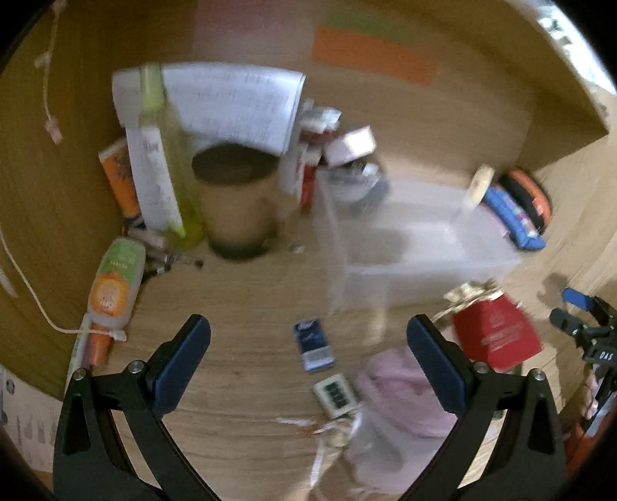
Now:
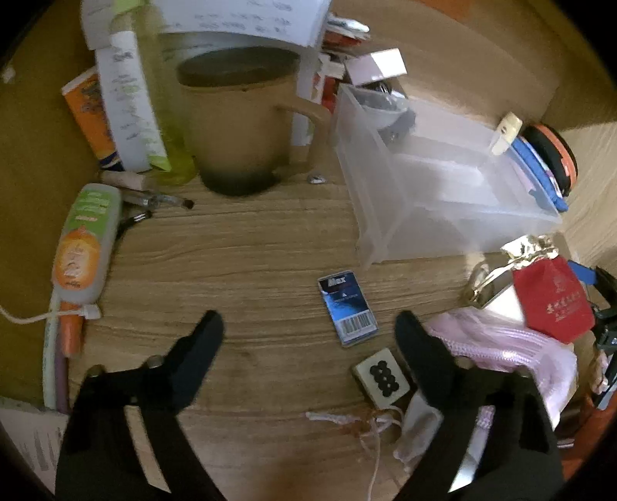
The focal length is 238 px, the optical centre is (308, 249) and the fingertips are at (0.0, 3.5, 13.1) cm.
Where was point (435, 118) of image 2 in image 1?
[405, 186]
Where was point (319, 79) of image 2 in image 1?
[300, 165]
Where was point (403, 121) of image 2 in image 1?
[375, 192]
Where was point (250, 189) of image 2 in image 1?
[245, 255]
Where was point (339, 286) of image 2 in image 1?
[307, 329]
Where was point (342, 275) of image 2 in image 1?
[310, 321]
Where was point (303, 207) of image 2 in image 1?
[284, 270]
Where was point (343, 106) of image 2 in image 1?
[317, 190]
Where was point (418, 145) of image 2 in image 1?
[389, 211]
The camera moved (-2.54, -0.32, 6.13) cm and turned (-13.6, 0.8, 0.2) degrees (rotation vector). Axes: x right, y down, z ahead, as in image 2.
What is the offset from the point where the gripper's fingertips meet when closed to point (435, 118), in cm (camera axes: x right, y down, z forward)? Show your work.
Same point in image 1: (405, 186)
Lens distortion: too large to triangulate
Estimated depth ≈ 21.9 cm
Right of the camera ≈ 14.9 cm
Down from the camera ≈ -15.4 cm
From the fingertips = (right, down, depth) - fingertips = (14.9, -15.4, 21.9) - (0.0, 3.5, 13.1) = (14.9, -18.9, 8.8) cm
Between the fingers? no
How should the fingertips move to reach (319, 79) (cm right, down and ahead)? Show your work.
Same point in image 1: (300, 165)
Lens distortion: too large to triangulate
Estimated depth ≈ 18.4 cm
Right of the camera ≈ 1.0 cm
Down from the camera ≈ -16.2 cm
From the fingertips = (right, down, depth) - fingertips = (1.0, -16.2, 18.4) - (0.0, 3.5, 13.1) = (1.0, -19.7, 5.3) cm
Between the fingers? no
